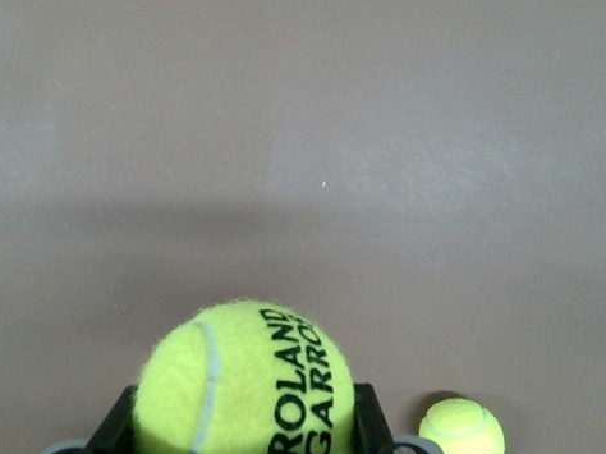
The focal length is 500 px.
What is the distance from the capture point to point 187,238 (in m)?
0.46

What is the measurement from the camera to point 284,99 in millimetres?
444

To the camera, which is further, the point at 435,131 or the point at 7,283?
the point at 7,283

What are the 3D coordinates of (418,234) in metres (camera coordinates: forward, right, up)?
(0.447, 0.103, -0.007)

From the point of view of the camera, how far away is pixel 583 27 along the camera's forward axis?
1.404 ft

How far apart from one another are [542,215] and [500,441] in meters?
0.19

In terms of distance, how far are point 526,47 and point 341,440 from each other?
0.41 m

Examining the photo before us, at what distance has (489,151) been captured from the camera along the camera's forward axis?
1.440ft

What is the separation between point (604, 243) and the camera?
1.442 feet

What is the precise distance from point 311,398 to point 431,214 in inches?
13.60

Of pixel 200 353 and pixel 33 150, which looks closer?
pixel 200 353

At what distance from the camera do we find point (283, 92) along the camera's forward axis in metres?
0.44

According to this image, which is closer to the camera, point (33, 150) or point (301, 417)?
point (301, 417)

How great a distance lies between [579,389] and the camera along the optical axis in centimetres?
44.9

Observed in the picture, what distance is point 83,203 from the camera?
0.46m

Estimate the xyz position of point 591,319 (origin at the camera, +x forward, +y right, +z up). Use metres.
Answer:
(0.444, 0.254, -0.081)

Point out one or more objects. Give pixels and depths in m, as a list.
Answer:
- brown tabletop (279, 106): 0.445 m
- yellow ball (246, 408): 0.116 m

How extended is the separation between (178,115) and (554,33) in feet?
1.10
